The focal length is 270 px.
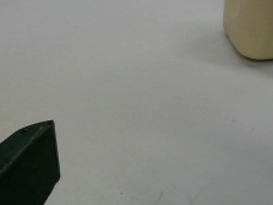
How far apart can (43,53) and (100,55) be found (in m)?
0.067

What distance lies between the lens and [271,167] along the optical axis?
160 millimetres

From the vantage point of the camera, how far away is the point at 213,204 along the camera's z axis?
0.484ft

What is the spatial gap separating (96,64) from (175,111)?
0.105 metres

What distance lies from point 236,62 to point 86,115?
0.486 ft

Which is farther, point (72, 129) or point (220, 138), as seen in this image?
point (72, 129)

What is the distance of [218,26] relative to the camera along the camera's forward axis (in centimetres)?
30.5

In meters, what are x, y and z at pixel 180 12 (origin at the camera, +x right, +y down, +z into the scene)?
(0.057, -0.115, 0.343)

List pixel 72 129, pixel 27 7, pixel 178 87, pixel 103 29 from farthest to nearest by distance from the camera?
pixel 27 7
pixel 103 29
pixel 178 87
pixel 72 129

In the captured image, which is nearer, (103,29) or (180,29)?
(180,29)

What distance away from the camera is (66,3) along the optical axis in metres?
0.406

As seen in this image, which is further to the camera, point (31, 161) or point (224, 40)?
point (224, 40)

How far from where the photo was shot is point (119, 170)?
0.174m

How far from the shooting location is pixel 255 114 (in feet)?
0.641

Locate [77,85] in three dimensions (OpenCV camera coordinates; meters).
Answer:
(-0.053, -0.016, 0.249)

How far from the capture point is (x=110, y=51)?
0.290 metres

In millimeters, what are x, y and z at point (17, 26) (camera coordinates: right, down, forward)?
(-154, -99, 361)

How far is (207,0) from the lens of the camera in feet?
1.189

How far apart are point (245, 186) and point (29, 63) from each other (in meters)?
0.240

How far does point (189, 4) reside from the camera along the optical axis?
14.14 inches

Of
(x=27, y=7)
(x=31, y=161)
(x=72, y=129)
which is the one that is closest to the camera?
(x=31, y=161)

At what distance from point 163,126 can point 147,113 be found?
0.78 inches

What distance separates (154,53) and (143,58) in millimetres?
14
